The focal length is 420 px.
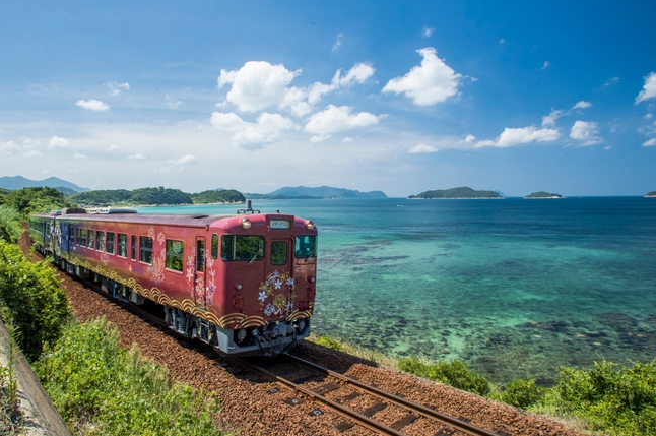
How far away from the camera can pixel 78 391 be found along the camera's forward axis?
6.54 meters

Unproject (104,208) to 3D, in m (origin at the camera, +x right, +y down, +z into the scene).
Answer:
(-10.18, -0.41, 18.74)

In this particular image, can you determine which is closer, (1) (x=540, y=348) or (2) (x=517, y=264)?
(1) (x=540, y=348)

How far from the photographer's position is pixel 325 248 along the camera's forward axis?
4914 centimetres

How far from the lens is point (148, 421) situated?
5.56 meters

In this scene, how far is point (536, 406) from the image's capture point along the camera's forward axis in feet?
31.1

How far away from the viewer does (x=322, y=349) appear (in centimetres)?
1121

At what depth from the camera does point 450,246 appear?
170ft

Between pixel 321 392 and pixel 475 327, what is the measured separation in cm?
1458

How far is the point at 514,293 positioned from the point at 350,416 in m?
24.1

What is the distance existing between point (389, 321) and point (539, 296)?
12576 mm

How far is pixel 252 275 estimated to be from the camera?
9473 millimetres

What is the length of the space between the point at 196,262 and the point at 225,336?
1908 mm

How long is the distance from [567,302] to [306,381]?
23.1m

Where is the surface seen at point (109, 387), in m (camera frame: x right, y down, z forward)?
(-3.65, 2.83, 6.90)

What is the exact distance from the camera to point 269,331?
994 cm

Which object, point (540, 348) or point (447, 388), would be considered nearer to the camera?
point (447, 388)

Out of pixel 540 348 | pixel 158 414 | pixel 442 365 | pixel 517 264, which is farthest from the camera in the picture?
pixel 517 264

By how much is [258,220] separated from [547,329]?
17.7 meters

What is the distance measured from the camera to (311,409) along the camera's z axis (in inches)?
304

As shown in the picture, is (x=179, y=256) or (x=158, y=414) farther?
(x=179, y=256)

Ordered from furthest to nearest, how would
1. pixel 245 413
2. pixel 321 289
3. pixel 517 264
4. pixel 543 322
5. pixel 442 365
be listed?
pixel 517 264 → pixel 321 289 → pixel 543 322 → pixel 442 365 → pixel 245 413

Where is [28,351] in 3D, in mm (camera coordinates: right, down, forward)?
(-6064, 2700, 8351)
